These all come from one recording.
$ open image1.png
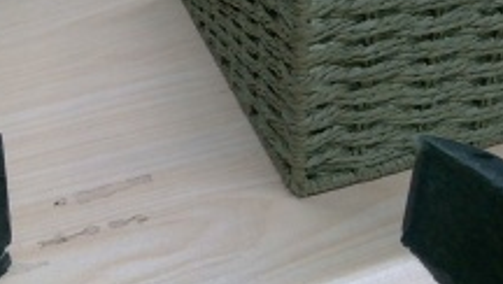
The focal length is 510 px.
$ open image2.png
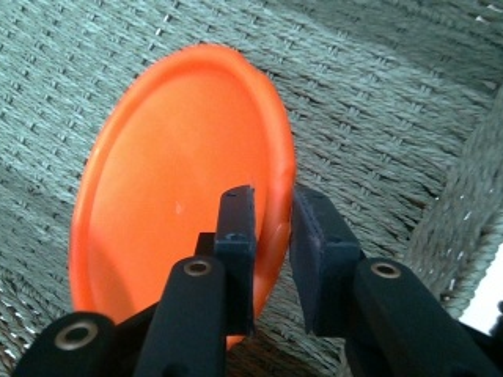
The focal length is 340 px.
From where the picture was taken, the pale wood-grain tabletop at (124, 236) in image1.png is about 23.0 centimeters away.
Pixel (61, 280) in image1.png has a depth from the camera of 21.2 centimeters.
